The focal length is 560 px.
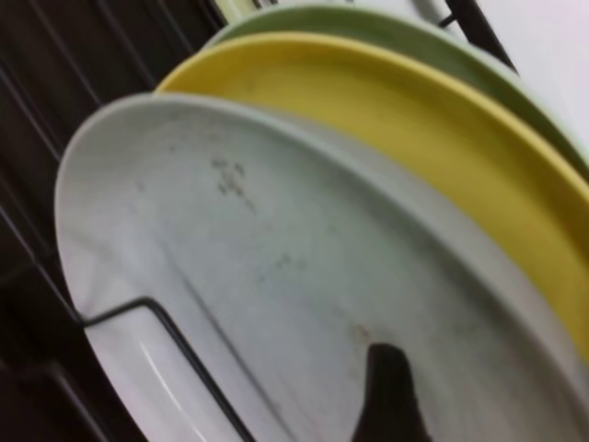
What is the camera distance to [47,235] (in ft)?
0.816

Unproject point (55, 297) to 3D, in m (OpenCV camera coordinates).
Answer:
(-0.099, 0.026, 0.244)

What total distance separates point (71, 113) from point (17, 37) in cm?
4.1

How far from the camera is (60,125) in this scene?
0.263 meters

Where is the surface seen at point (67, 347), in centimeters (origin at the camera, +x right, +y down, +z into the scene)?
(-9.3, 4.7, 24.3)

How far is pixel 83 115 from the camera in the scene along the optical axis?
26.9cm

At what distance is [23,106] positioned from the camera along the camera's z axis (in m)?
0.257

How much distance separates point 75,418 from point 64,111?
5.47 inches

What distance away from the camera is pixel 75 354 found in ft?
0.798

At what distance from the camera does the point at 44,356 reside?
9.36 inches

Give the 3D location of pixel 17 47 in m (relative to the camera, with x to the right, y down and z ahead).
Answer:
(-0.123, -0.088, 0.261)

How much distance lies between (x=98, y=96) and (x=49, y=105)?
0.024m

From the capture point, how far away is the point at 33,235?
9.66 inches

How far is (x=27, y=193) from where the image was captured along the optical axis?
0.248 meters

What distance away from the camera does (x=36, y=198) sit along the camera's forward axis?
0.819ft
